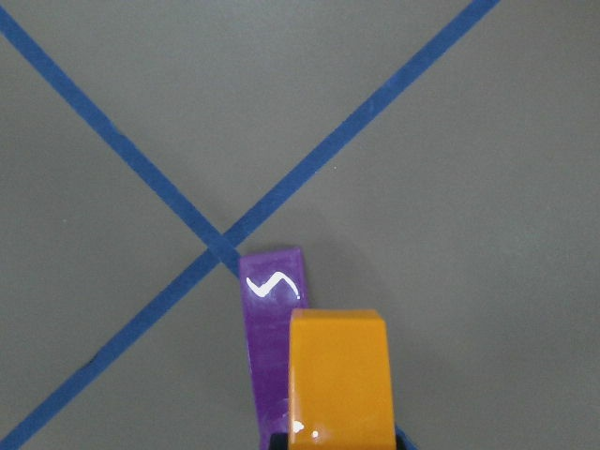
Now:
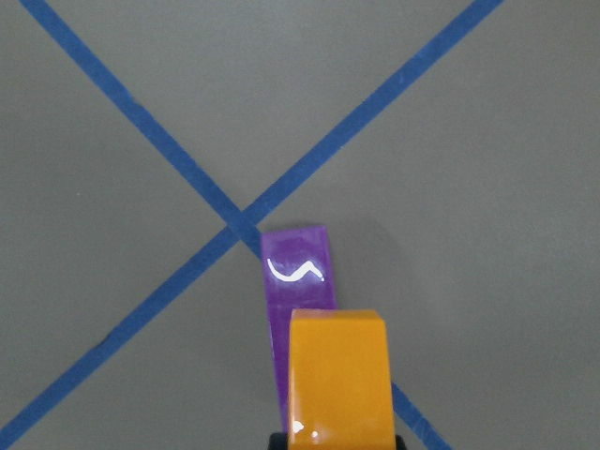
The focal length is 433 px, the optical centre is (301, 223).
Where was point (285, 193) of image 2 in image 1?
[263, 217]
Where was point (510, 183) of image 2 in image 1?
[480, 205]
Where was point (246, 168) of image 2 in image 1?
[224, 193]
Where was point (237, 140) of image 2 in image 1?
[216, 166]
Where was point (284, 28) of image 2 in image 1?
[259, 58]
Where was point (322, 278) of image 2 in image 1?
[297, 299]
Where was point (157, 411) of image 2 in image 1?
[145, 425]
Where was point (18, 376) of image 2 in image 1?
[12, 393]
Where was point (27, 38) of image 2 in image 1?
[13, 71]
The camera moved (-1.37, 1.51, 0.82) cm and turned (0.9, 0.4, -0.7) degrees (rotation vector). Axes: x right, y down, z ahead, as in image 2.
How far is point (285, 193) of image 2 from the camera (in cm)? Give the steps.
Same point in image 1: (263, 217)
Lens distortion: small
With the camera's turn undone = (263, 217) rotated by (-0.9, -0.4, 0.7) degrees = (260, 223)
Shift in y = 223 − 193 = 30 px
Pixels from centre = 223 − 223 = 0 px
Depth = (focal length × move down − pixels from centre × move ahead) ÷ shift = (433 × 1.51 − 0 × 0.82) ÷ 30 = (653.83 − 0) ÷ 30 = 653.83 ÷ 30 = 21.8 cm
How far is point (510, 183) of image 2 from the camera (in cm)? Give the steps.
Same point in image 1: (480, 205)
Lens distortion: small
With the camera's turn undone = (480, 205) rotated by (-0.9, -0.4, 0.7) degrees = (477, 214)
Shift in x = 477 − 510 = -33 px
Pixels from centre = 477 − 301 = 176 px
Depth = (focal length × move right − pixels from centre × move ahead) ÷ shift = (433 × (-1.37) − 176 × 0.82) ÷ (-33) = (-593.21 − 144.32) ÷ (-33) = -737.53 ÷ (-33) = 22.3 cm
